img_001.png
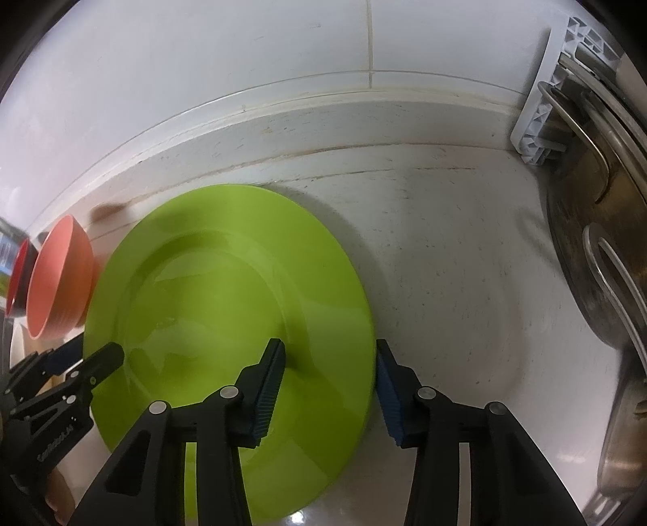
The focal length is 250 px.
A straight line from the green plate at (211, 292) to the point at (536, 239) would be 232 millimetres long.
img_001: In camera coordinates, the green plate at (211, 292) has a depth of 144 millimetres.
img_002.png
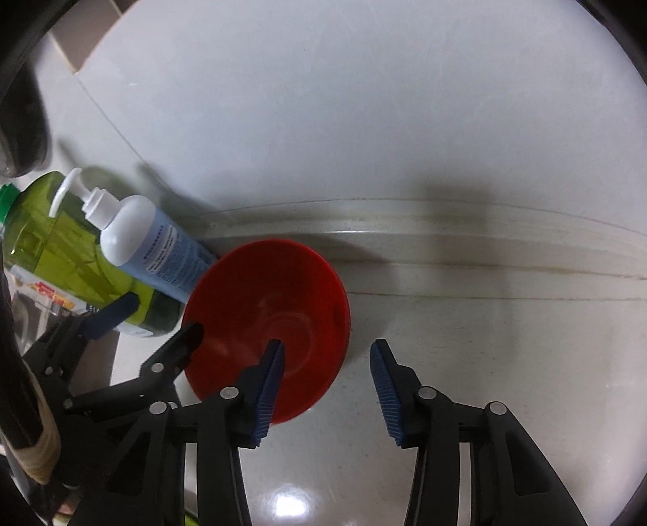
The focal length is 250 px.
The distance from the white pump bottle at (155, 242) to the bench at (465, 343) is 251 millimetres.
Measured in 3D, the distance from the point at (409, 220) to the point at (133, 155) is 227 millimetres.
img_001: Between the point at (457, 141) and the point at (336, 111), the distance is 104 millimetres.
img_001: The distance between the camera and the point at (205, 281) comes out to 146 millimetres.
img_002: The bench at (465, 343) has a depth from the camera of 167 millimetres.
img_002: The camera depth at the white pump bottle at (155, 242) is 157 millimetres.
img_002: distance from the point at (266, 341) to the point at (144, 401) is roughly 122 millimetres
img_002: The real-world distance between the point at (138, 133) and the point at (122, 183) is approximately 78 millimetres.
